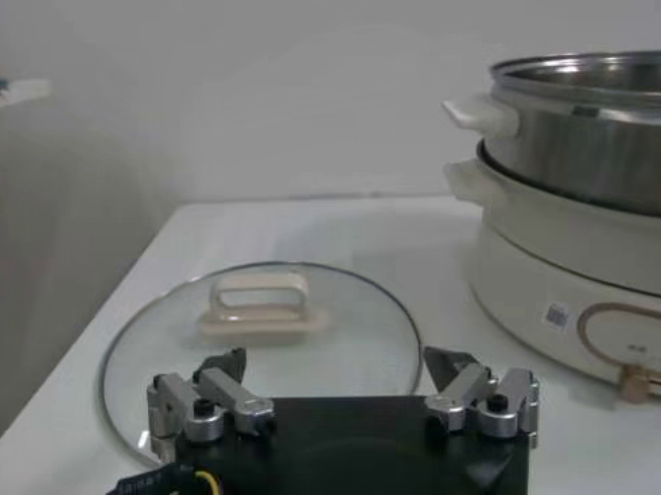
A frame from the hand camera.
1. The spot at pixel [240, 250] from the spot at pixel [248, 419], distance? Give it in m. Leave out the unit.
0.434
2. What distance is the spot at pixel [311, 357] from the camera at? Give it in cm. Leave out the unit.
38.8
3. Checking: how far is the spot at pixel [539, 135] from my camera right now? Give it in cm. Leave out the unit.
32.0
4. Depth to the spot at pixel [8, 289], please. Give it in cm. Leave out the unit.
78.3
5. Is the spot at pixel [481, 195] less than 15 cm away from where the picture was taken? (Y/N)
N.
